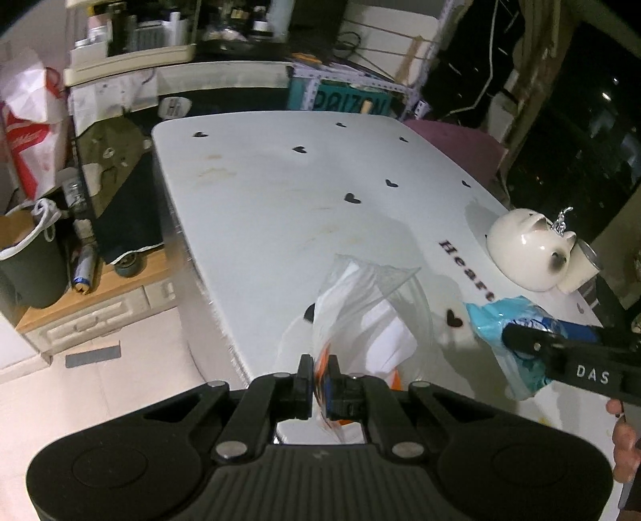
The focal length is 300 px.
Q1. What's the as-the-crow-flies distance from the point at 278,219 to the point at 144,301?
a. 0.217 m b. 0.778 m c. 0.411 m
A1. b.

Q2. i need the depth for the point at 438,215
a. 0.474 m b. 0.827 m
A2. a.

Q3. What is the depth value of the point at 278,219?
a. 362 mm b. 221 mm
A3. a.

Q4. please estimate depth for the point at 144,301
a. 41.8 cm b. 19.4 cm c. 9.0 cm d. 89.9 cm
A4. d.

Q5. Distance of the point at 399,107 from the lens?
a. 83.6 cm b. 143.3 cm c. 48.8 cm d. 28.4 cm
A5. a.

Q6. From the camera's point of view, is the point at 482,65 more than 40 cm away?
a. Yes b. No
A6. a.

